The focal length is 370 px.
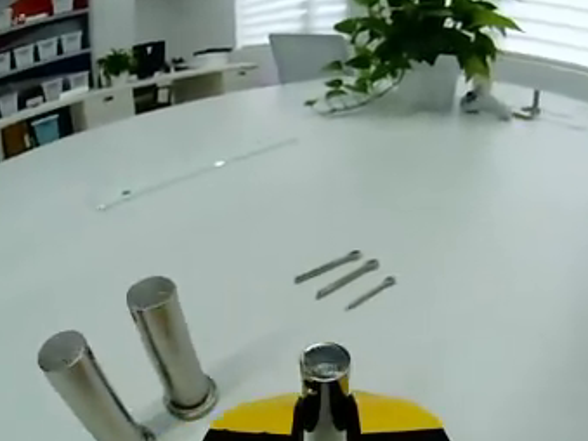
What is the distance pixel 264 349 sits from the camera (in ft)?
0.596

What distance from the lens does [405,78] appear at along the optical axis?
75.2 centimetres

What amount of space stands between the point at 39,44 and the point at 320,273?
520.4 cm

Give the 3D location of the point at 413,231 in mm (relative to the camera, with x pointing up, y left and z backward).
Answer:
(-9, -95, -281)

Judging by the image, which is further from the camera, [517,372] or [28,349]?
[28,349]

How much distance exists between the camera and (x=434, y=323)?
0.189m

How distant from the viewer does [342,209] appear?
1.060 feet

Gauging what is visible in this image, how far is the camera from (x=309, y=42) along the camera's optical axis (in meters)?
1.337

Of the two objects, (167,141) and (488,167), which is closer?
(488,167)

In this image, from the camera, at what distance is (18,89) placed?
353.0 centimetres

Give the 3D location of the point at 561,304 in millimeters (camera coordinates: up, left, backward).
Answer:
(-53, -170, -186)

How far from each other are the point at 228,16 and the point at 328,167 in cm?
451.2

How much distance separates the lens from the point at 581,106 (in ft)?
3.524

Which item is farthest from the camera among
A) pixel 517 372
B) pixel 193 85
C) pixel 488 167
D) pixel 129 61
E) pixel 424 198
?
pixel 193 85

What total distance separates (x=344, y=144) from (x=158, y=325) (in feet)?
1.400

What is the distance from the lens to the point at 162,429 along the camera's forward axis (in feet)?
0.452

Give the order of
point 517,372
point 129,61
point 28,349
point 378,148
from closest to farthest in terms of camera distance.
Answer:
point 517,372, point 28,349, point 378,148, point 129,61

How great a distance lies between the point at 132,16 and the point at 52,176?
518.9 cm

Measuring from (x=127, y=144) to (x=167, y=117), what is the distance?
0.243 metres

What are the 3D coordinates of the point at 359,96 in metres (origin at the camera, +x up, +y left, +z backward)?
(0.309, -0.161, -0.867)

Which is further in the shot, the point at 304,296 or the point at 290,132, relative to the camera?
the point at 290,132

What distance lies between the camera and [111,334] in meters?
0.194

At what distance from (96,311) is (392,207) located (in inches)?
10.09
